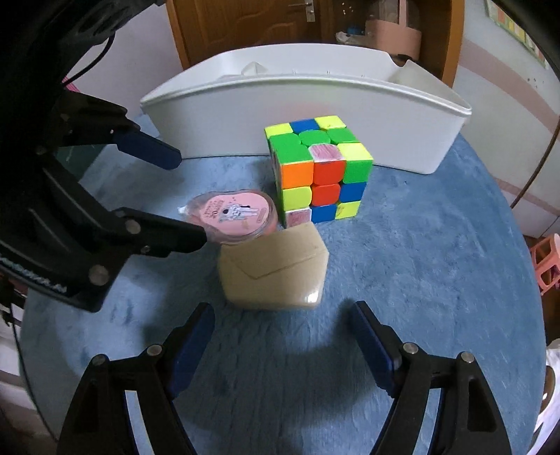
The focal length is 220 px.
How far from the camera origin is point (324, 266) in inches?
4.24

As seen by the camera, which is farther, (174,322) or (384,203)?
(384,203)

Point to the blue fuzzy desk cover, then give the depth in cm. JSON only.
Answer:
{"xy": [420, 280], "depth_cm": 11.8}

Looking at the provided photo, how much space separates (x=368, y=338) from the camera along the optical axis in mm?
84

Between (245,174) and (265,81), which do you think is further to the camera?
(245,174)

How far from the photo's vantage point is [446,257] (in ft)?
0.406

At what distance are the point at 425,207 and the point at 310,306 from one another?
128mm

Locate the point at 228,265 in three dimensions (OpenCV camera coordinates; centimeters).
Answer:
(-2.8, 0.9, 10.8)

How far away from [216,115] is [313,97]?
0.272 feet

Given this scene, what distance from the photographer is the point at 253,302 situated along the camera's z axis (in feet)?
0.335

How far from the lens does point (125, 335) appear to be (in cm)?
11.3

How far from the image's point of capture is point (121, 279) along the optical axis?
0.446 ft

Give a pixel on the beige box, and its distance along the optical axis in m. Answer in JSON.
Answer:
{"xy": [273, 273], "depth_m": 0.106}

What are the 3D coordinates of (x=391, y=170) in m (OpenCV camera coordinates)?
(0.099, -0.070, 0.171)

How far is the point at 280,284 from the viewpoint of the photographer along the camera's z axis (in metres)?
0.104

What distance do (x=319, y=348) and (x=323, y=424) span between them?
0.145ft

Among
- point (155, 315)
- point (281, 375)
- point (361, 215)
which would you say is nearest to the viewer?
point (281, 375)

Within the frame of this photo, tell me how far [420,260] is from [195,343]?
142mm

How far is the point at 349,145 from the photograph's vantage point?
0.111 metres
